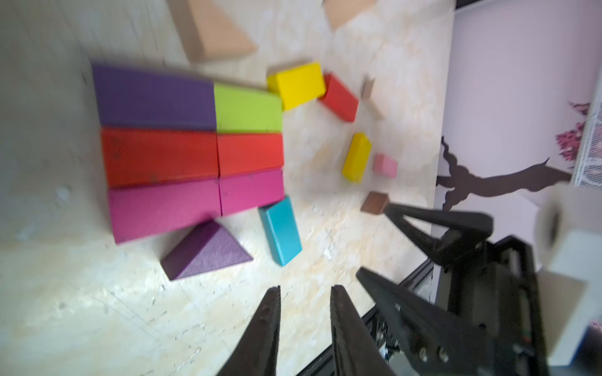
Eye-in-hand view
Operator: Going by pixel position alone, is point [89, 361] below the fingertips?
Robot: Yep
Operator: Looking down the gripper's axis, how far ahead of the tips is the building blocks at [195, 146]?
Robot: Roughly 7.4 centimetres
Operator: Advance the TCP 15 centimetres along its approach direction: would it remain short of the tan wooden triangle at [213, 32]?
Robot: Nope
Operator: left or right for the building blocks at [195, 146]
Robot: Left
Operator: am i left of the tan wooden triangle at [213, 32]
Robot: Nope
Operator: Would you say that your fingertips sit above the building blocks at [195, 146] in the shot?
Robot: Nope
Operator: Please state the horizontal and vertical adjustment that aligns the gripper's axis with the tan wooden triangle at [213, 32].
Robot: Left 5.4 centimetres, then up 10.6 centimetres
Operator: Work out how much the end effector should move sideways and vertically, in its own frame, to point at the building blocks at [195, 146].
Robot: Left 7.2 centimetres, then up 4.3 centimetres
